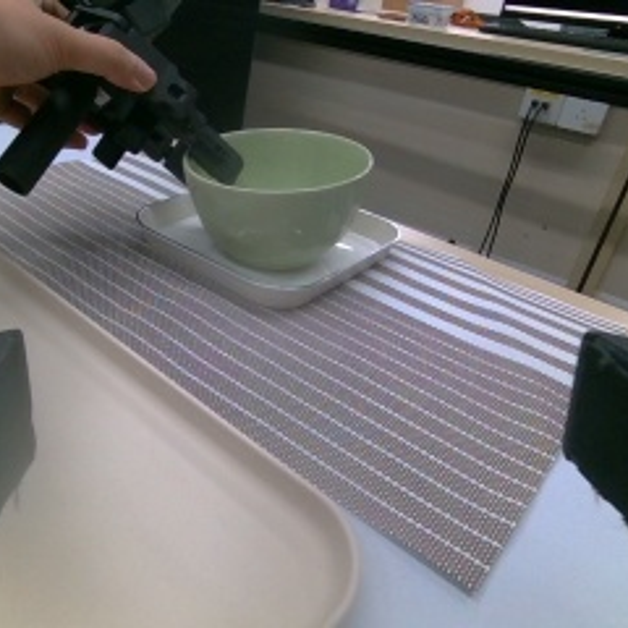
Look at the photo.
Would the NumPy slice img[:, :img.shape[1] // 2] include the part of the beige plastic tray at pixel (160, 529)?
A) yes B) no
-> A) yes
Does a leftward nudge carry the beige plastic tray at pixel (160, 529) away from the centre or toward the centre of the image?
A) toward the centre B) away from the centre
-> B) away from the centre
